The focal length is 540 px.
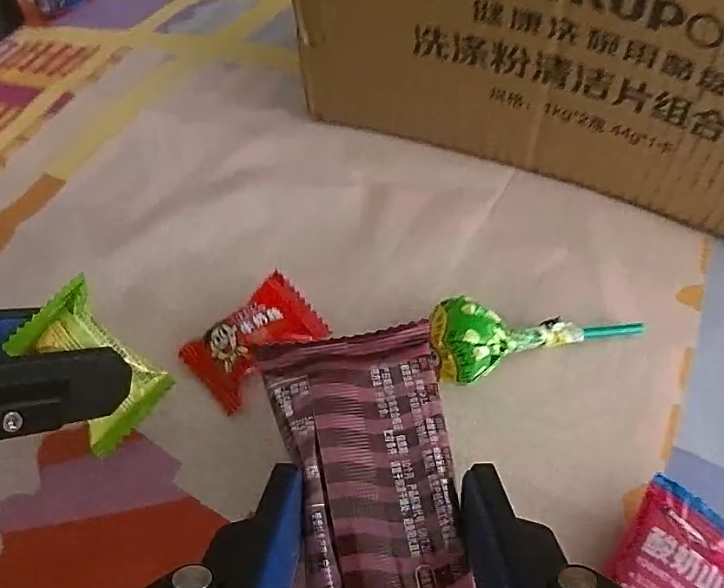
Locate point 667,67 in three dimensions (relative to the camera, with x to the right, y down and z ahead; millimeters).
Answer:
(99, -77, 144)

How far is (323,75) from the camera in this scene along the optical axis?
0.212 meters

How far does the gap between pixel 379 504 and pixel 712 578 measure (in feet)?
0.303

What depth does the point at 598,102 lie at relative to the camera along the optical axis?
6.63 inches

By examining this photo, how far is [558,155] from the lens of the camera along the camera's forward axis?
0.642 ft

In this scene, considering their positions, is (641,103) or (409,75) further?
(409,75)

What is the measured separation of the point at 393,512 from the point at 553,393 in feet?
0.242

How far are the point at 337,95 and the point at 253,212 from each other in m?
0.062

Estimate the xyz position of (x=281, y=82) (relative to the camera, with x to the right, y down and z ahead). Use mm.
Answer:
(-43, -111, 265)

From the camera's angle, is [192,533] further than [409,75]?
No

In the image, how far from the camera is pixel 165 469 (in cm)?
14.8

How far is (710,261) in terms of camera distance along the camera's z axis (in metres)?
0.181

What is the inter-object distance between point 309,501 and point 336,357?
3.5cm

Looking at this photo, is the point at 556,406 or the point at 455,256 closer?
the point at 556,406

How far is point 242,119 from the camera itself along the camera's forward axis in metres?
0.247

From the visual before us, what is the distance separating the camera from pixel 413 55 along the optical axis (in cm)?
18.7

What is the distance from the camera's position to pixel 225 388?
15.7 centimetres

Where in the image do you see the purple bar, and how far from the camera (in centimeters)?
(383, 517), 10.4 centimeters
